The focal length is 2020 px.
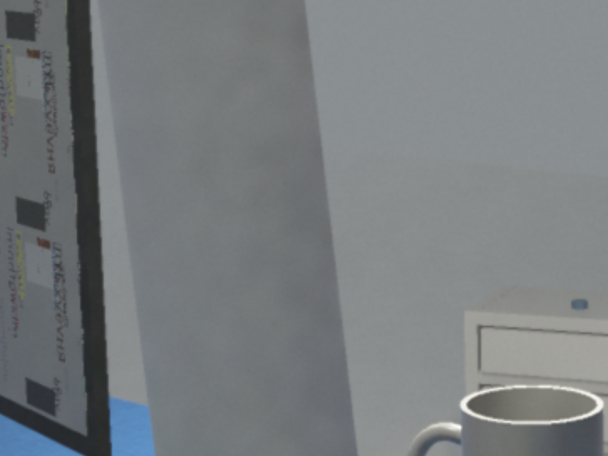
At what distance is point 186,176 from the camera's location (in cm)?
69.3

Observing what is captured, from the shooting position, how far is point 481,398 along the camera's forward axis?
113.0 cm

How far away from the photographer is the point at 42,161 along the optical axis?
98.5 centimetres

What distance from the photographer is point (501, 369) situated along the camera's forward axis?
8.795ft
